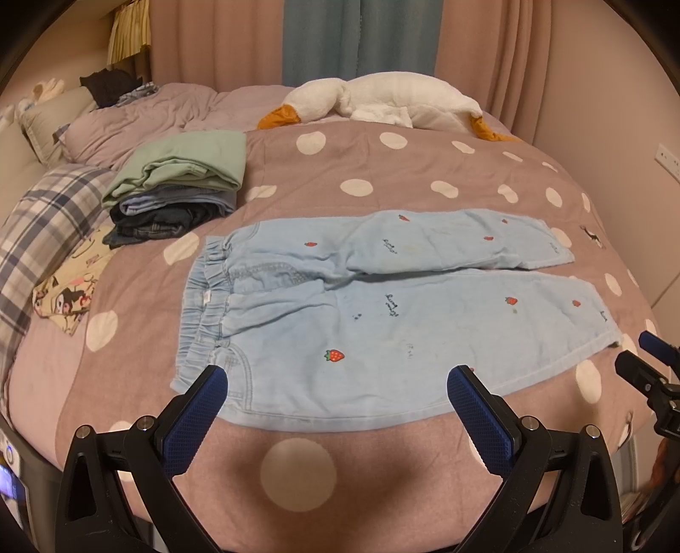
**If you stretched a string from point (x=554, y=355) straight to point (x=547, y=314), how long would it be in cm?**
about 7.2cm

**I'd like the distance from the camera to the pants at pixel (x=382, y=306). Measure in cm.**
about 30.6cm

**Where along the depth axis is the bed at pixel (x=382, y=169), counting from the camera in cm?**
about 52.6cm

